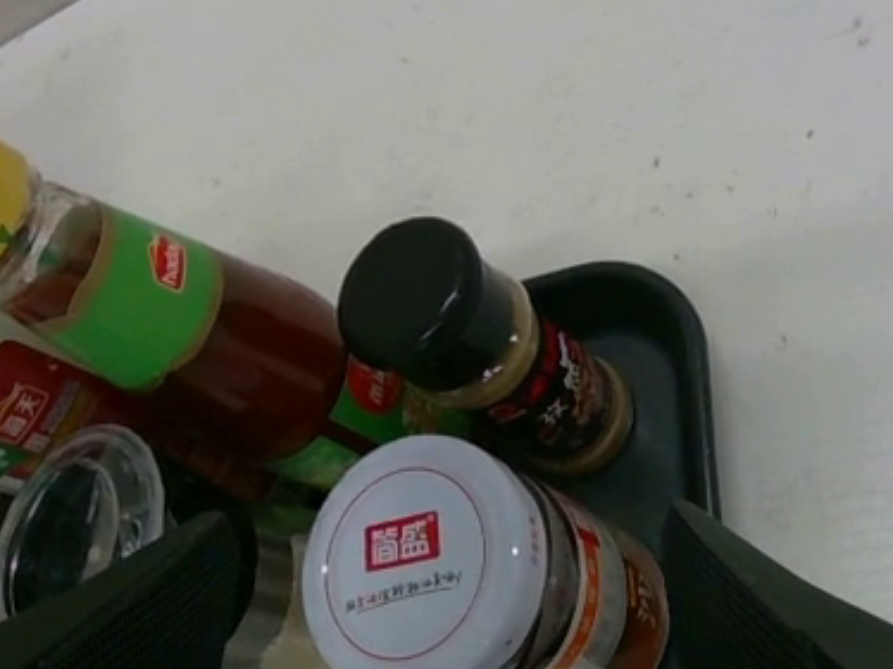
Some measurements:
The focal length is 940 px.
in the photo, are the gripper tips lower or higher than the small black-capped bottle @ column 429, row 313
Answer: lower
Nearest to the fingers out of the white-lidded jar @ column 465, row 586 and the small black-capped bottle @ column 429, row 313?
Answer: white-lidded jar
